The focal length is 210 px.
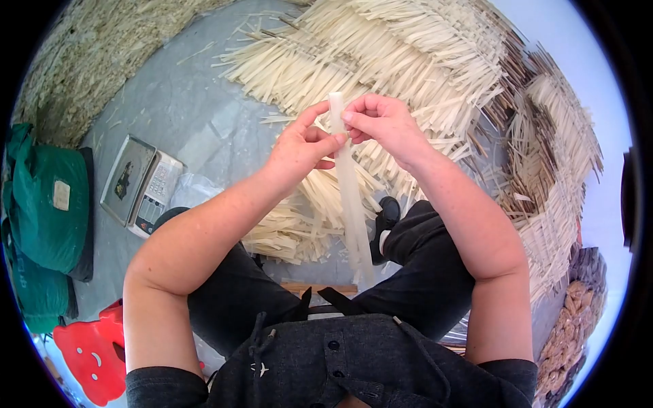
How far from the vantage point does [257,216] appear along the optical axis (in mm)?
242

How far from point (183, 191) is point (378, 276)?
758 millimetres

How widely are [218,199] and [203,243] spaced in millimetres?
54

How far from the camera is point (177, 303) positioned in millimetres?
189

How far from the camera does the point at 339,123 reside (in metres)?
0.276

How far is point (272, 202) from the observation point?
0.246 meters

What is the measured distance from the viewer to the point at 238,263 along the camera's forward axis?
1.070ft

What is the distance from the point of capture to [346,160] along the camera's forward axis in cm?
29.1

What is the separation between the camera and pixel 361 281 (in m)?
0.712

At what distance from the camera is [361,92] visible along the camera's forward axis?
30.24 inches

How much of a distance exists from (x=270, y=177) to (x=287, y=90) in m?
0.659

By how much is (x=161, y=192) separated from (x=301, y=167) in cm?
68.8

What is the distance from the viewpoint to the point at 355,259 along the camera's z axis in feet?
1.060

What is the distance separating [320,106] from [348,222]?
0.556 feet

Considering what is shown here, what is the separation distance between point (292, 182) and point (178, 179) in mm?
564

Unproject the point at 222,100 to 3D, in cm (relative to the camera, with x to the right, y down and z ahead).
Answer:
(-41.6, -43.0, 75.5)

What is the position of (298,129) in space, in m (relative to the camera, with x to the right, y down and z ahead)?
(-0.027, -0.090, 0.254)

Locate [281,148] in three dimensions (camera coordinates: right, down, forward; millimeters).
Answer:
(-45, -61, 241)
